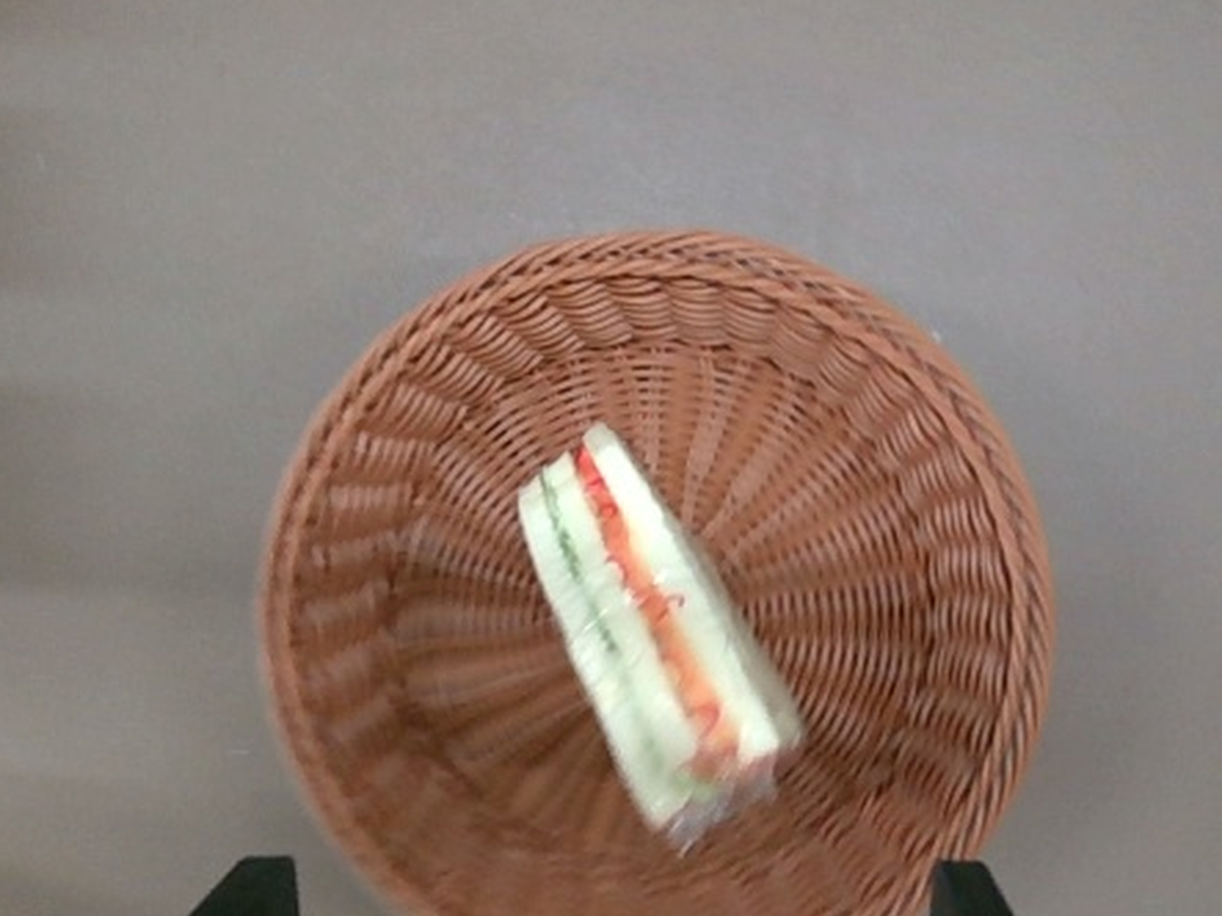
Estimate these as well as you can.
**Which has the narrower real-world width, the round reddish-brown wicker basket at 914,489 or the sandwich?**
The sandwich

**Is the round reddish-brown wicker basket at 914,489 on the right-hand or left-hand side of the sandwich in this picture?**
Right

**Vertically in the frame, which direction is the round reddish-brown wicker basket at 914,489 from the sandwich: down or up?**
Up

